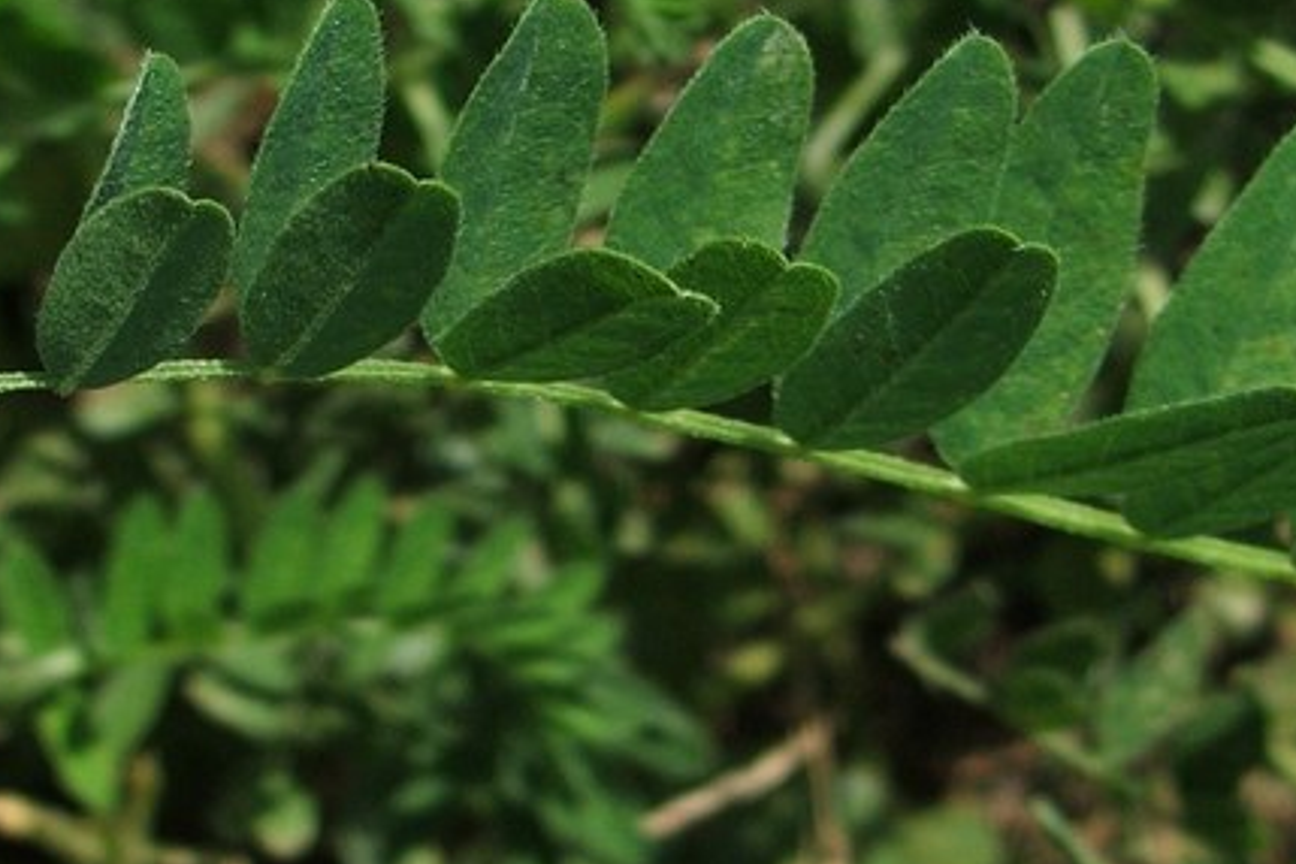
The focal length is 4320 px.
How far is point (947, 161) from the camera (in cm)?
20.5
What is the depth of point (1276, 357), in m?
0.212
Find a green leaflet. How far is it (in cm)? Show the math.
Pixel: (1080, 231)
Edges: (1013, 439), (1119, 40)
Size in pixels = sqrt((1119 - 1013)^2 + (439 - 40)^2) = 413 px
Real size: about 2.0 cm
Distance = focal length * real size / size in pixels = 4320 * 2.0 / 413 = 20.9 cm
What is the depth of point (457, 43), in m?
0.259
